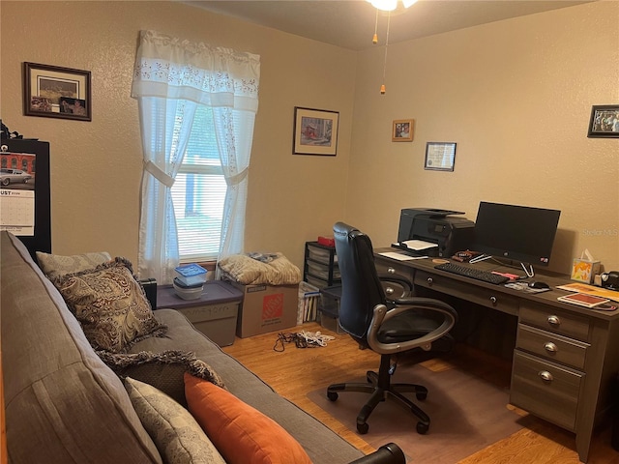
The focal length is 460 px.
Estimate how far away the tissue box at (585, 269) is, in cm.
274.6
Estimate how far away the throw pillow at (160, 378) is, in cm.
126.5
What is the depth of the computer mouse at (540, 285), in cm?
257.8
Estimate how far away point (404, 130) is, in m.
3.901
